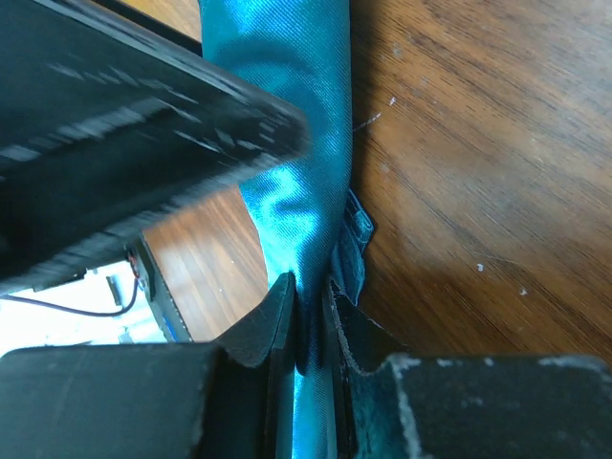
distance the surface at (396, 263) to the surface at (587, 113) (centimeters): 7
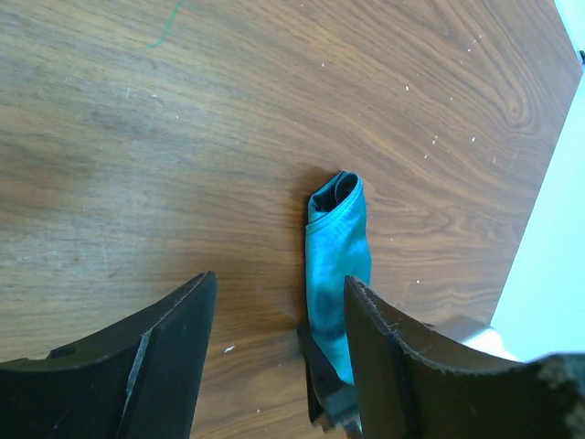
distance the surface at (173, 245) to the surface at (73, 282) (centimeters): 6
